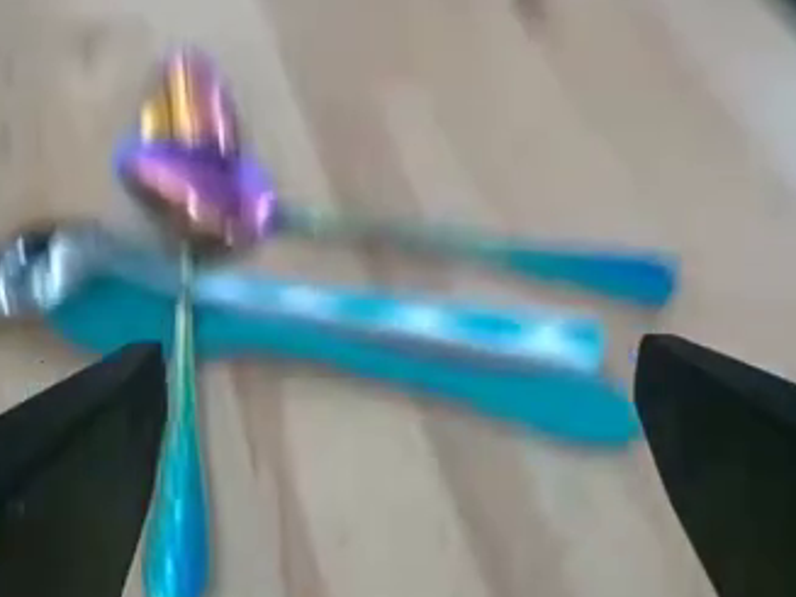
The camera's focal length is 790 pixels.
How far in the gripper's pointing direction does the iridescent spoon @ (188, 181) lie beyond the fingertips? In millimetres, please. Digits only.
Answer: 140
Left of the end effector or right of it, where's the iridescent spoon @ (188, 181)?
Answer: left
